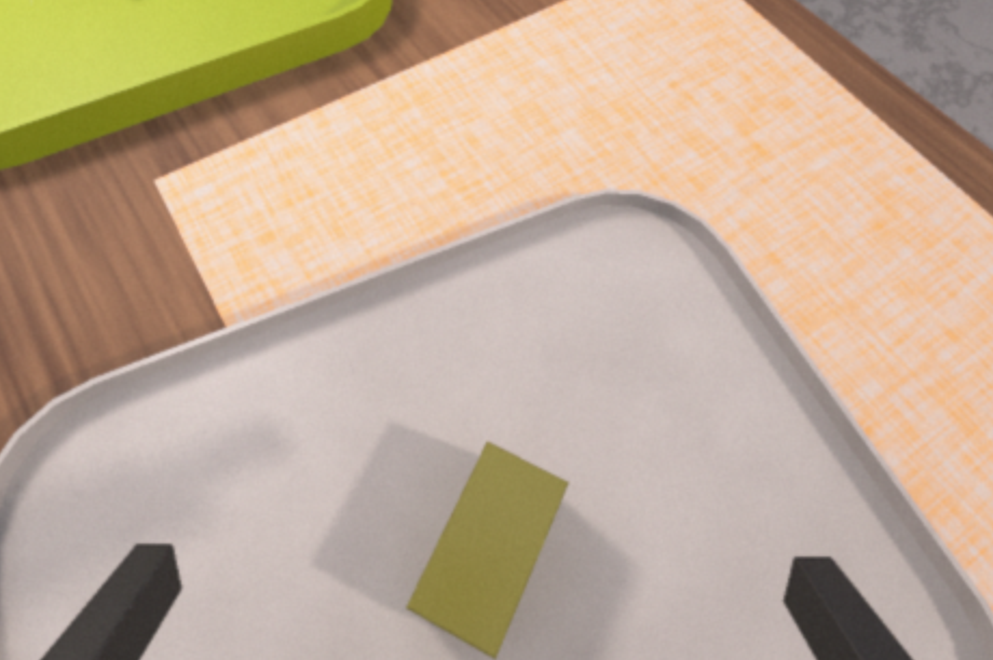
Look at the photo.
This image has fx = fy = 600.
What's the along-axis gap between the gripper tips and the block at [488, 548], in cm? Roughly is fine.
5 centimeters
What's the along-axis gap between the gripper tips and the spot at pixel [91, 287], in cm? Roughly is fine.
13 centimeters
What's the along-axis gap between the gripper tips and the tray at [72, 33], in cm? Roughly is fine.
22 centimeters
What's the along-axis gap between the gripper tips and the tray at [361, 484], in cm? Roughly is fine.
8 centimeters
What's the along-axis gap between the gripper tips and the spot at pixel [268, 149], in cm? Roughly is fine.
18 centimeters
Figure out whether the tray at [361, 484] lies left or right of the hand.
left
